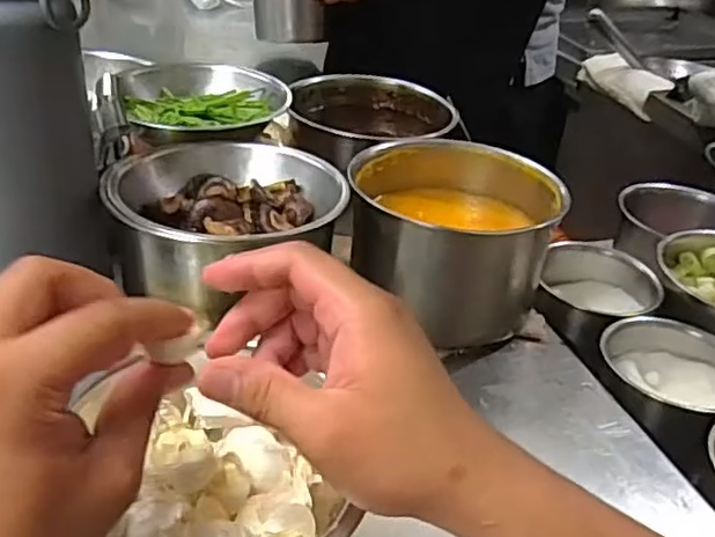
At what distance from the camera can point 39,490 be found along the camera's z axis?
0.810 ft

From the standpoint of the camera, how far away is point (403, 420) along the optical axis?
0.958ft

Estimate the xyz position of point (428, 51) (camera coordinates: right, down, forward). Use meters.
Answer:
(0.117, -0.355, 1.144)

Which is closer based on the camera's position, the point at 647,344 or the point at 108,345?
the point at 108,345

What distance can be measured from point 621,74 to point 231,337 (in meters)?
1.361

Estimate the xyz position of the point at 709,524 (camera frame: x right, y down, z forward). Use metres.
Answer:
(0.219, 0.159, 0.435)

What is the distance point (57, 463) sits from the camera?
0.822ft

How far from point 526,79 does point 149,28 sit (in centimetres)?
121.1

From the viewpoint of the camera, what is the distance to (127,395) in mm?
299

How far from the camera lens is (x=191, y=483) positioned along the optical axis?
0.364 metres

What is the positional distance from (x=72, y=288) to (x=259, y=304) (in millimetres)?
91

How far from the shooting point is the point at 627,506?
442 mm

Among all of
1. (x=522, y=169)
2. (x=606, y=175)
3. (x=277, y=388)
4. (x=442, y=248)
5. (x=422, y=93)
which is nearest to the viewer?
(x=277, y=388)

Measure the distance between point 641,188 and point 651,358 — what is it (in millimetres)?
256

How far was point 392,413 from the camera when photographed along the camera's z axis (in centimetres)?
29.2

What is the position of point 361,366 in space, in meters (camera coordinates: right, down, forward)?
(0.002, 0.042, 0.298)

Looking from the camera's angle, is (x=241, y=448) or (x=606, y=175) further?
(x=606, y=175)

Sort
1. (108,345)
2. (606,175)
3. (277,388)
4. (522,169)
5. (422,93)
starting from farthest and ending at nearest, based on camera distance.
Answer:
(606,175)
(422,93)
(522,169)
(277,388)
(108,345)

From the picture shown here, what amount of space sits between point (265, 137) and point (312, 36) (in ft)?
1.742

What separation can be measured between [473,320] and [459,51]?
683mm

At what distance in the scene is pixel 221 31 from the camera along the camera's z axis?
143.3 centimetres

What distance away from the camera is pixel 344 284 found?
31.5 centimetres

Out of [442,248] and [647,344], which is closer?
[442,248]
